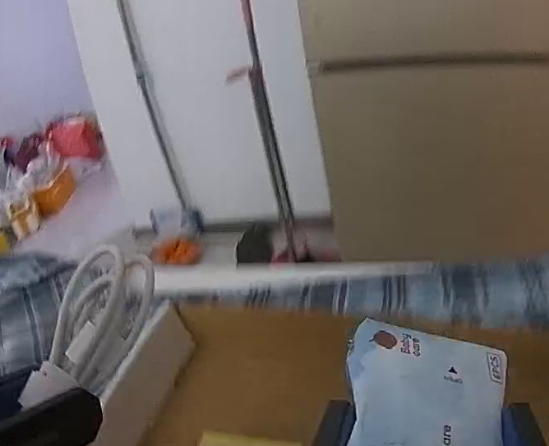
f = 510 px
Could you estimate how far the point at x=468, y=393 is from the camera? (Unit: centimetres) Number only. Answer: 10.6
Let me check the distance from the point at x=164, y=85 to the point at x=468, y=393. (Unit: centimetres) Number only. Answer: 164.1
i need the depth for the point at x=436, y=204
(Unit: centimetres) Number only. Answer: 101.8
Which has the lower depth value, the point at x=164, y=85 or the point at x=505, y=49? Answer: point at x=505, y=49
Is the point at x=85, y=173 more remote from the camera than the point at x=528, y=26? Answer: Yes.
